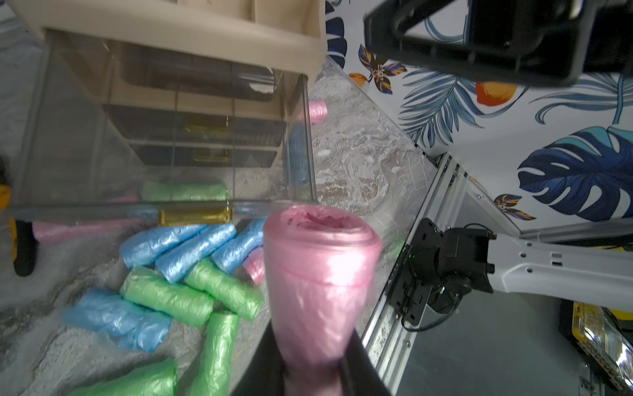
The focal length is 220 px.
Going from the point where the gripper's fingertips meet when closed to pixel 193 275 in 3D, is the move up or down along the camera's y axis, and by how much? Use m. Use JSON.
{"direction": "down", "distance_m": 0.058}

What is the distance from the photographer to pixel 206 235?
1.010 ft

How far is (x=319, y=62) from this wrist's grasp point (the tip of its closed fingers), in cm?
18.3

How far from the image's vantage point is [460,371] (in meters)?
0.41

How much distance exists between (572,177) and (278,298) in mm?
674

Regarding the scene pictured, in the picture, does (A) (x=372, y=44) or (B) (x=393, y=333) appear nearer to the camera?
(A) (x=372, y=44)

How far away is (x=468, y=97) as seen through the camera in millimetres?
482

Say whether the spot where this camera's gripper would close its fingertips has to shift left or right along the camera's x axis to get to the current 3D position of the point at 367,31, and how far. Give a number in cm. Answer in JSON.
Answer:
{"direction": "right", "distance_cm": 2.8}

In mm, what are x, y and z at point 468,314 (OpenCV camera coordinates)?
(323, 245, 454)

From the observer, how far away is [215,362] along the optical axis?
0.27 m

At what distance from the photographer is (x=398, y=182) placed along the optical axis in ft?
1.66

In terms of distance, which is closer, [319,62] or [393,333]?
[319,62]

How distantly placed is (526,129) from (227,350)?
2.137 feet

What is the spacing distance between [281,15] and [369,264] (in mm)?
221

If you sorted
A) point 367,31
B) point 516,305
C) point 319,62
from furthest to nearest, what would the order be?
1. point 516,305
2. point 319,62
3. point 367,31

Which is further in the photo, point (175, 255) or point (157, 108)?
point (175, 255)

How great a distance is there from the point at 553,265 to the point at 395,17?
34.0 cm

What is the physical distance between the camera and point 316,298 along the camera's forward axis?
0.06 meters

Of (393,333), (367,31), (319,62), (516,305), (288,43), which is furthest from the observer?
(516,305)

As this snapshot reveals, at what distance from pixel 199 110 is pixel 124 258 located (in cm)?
19.5

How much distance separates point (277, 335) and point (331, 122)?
465 millimetres

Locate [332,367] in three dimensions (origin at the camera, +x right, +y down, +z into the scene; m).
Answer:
(0.007, 0.052, 0.069)

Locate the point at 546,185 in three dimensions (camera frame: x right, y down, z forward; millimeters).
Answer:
(527, -3, 495)

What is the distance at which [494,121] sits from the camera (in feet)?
1.57

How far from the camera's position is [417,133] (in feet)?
2.02

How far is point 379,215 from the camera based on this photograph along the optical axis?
0.46 meters

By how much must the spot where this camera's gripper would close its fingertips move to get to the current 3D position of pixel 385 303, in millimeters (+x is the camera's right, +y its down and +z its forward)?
(136, 149, 311)
